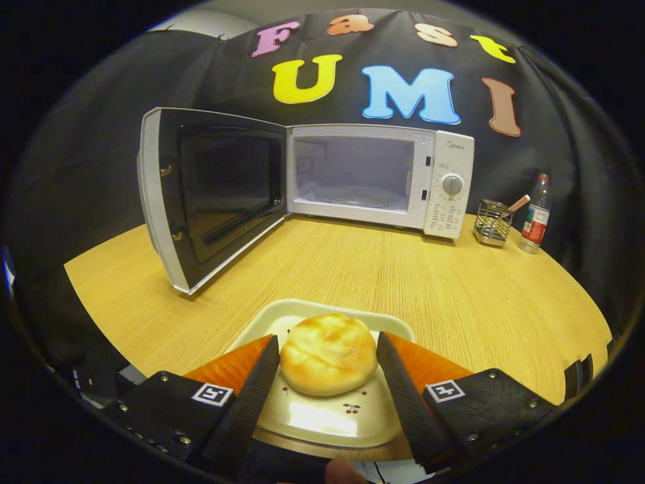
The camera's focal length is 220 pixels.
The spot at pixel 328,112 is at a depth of 27.7 inches.
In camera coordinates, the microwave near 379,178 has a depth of 19.5 inches.
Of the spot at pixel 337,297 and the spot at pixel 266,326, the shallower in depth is the spot at pixel 266,326.
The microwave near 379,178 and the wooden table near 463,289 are 13.7 inches apart.
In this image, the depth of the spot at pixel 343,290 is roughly 11.0 inches.
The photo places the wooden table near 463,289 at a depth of 10.4 inches.
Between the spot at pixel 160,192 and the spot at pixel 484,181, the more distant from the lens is the spot at pixel 484,181.
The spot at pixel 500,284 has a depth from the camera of 10.4 inches.
